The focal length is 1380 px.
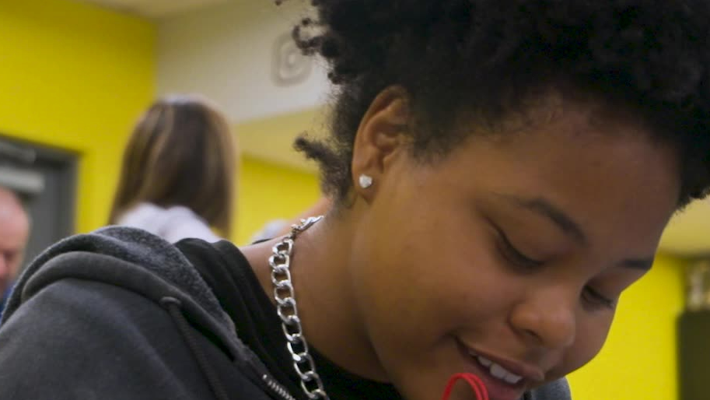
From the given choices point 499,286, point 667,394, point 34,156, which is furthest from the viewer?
point 667,394

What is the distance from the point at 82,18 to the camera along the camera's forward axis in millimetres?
5459

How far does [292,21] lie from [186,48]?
4352 millimetres

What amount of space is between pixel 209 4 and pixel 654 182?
183 inches

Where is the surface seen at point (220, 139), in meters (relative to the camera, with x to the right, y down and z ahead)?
(-0.26, -0.12, 2.78)

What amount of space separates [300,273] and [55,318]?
24 centimetres

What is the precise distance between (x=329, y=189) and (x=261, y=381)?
233 mm

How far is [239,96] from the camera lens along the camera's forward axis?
213 inches

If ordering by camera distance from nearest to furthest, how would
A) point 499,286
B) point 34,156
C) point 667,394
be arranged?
point 499,286
point 34,156
point 667,394

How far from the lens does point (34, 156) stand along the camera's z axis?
5.24 meters

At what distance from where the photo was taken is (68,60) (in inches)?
212

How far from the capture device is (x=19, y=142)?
17.1 ft

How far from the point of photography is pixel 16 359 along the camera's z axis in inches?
36.7

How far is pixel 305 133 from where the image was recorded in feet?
4.32

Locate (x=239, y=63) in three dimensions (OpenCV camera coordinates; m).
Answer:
(-0.44, -0.52, 5.41)

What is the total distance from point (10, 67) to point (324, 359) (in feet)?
14.1

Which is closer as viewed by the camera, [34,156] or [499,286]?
[499,286]

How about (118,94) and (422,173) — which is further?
(118,94)

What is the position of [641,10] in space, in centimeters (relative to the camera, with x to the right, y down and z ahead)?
(20, -14, 97)

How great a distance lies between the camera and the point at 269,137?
5.63 meters

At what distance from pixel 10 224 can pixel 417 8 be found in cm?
243

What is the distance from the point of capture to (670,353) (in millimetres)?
8272

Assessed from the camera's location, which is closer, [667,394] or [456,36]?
[456,36]
